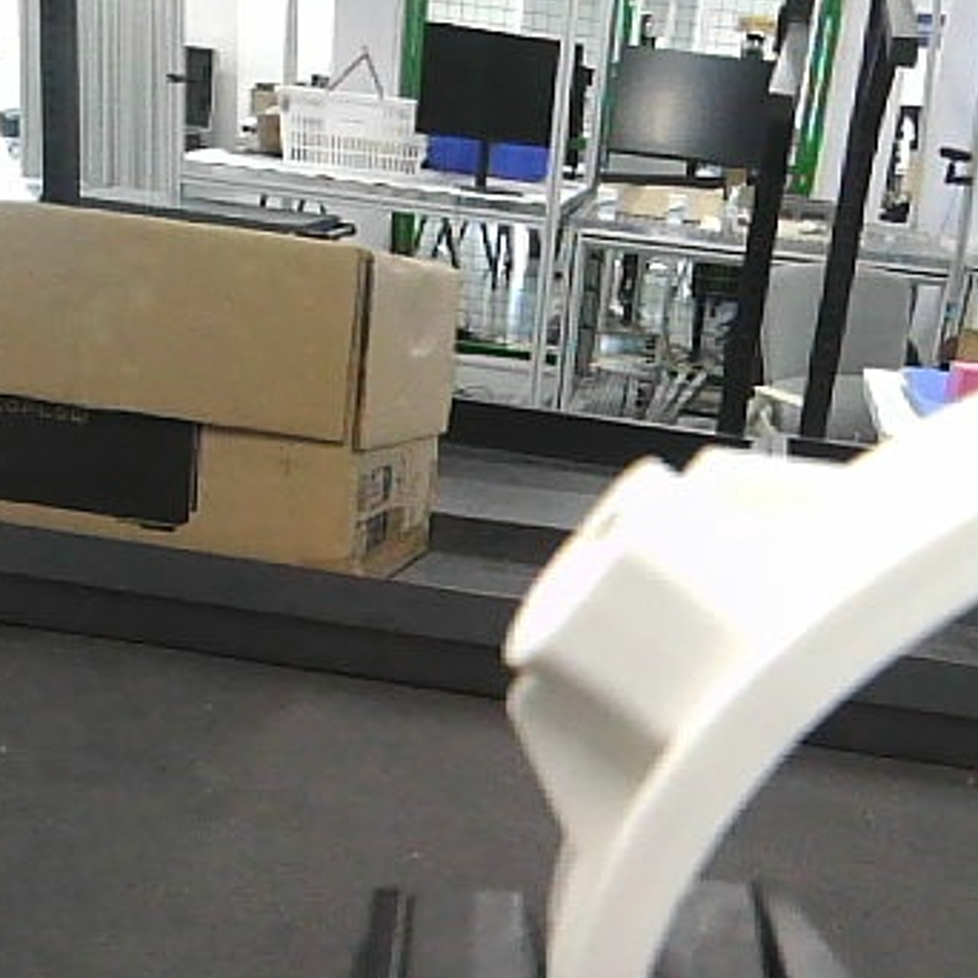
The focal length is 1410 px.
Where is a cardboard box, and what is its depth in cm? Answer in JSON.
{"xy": [264, 376], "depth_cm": 94.2}
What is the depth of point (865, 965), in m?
0.721
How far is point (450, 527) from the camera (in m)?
1.194
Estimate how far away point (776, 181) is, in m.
1.759
